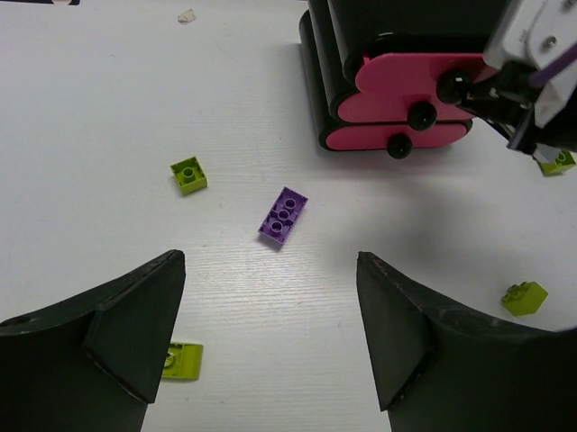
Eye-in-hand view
The depth of the purple lego is 16.1 inches.
The true width of the purple lego is 1.3 inches.
